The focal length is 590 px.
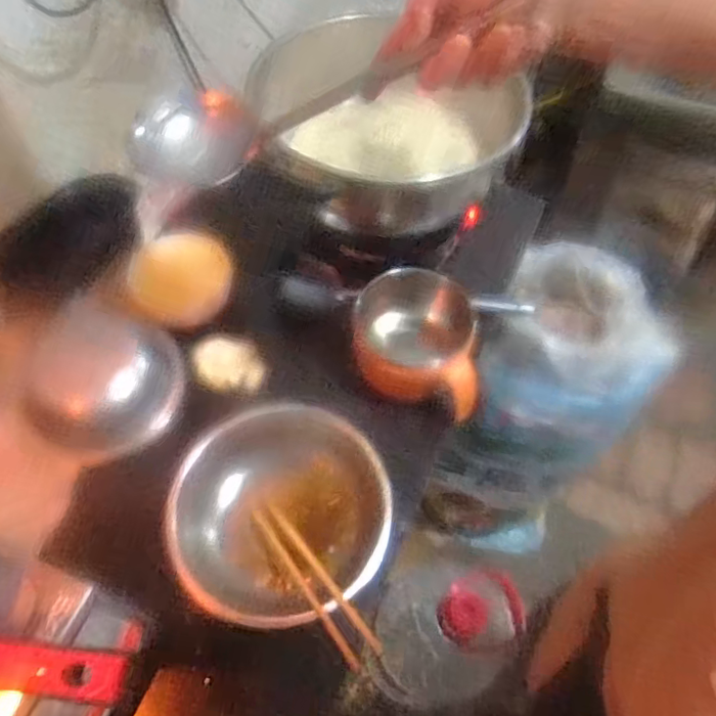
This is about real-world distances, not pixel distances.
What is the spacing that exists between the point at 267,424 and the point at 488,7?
0.450m

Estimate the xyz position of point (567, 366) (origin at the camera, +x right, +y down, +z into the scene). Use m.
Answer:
(0.303, 0.013, 0.852)

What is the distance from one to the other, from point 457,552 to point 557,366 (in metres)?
0.655

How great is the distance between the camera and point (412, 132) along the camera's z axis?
780 mm

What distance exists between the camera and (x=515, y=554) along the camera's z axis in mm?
1350

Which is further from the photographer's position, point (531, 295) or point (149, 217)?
point (531, 295)

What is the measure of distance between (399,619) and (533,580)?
1.074ft

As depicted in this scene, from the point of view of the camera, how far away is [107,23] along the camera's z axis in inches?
30.31

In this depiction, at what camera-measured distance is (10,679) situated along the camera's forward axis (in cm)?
36.4

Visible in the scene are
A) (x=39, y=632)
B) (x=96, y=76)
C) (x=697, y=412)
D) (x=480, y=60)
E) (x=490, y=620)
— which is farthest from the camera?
(x=697, y=412)

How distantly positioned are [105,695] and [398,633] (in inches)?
38.27

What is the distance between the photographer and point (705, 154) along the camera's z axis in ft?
3.964

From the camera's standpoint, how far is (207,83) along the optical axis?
3.342ft

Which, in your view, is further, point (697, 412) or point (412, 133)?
point (697, 412)

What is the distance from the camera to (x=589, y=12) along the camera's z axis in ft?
1.146

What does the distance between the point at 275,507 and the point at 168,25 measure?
0.733 meters

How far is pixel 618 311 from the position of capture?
79.3 centimetres

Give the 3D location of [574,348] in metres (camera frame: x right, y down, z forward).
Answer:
(0.307, -0.014, 0.835)

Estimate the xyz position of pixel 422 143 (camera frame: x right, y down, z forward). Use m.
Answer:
(0.087, -0.287, 0.788)

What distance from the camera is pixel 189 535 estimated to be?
1.903 ft

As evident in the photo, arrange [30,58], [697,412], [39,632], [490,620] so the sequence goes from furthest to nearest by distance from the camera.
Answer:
[697,412] → [490,620] → [30,58] → [39,632]

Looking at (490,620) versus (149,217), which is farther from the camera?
(490,620)

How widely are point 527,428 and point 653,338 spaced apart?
0.232 metres
